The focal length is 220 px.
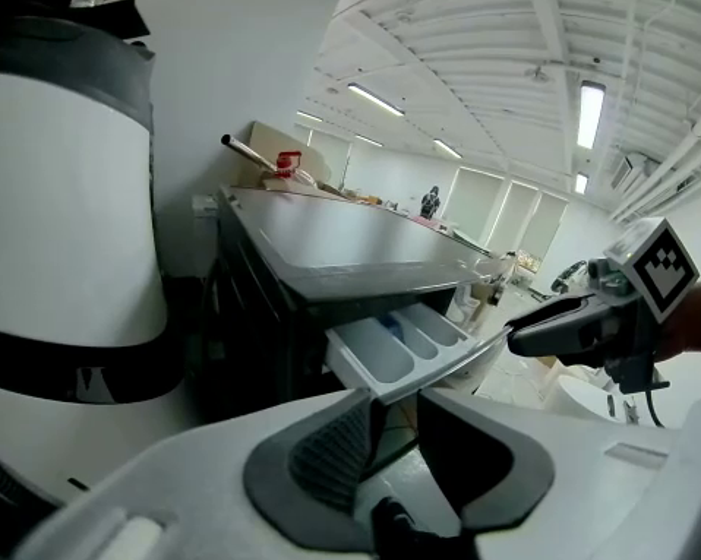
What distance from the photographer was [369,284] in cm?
20.4

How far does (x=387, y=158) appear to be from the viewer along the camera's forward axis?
5.804 meters

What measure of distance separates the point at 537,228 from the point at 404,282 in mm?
6380

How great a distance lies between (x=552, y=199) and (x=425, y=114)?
385.4 cm

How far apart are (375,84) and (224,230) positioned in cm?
427.9

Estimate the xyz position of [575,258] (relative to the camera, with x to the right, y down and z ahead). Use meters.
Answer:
(5.217, -0.551, 3.533)

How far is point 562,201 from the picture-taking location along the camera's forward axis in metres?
3.746

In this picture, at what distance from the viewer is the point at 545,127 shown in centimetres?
204.2

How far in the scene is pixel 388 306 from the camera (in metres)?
0.201

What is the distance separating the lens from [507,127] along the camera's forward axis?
8.793ft

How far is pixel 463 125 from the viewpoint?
3.375 m

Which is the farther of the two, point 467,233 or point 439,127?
point 467,233

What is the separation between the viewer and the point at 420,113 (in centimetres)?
365.1

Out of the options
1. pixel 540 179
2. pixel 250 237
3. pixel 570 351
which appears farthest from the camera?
pixel 540 179

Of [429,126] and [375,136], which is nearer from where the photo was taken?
[429,126]

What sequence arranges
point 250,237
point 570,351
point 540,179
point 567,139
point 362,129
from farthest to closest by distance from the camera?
1. point 362,129
2. point 540,179
3. point 567,139
4. point 250,237
5. point 570,351

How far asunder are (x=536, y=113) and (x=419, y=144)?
3.590m

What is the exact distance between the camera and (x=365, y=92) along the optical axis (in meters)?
3.004

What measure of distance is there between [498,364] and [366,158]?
6205mm

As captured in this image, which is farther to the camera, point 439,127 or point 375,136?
point 375,136

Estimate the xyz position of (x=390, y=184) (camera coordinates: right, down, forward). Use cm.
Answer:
(105.5, -272.2, 592.6)

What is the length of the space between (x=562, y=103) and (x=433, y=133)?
3.504m

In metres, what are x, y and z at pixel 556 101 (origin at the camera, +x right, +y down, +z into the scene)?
(2.243, -2.132, 1.420)
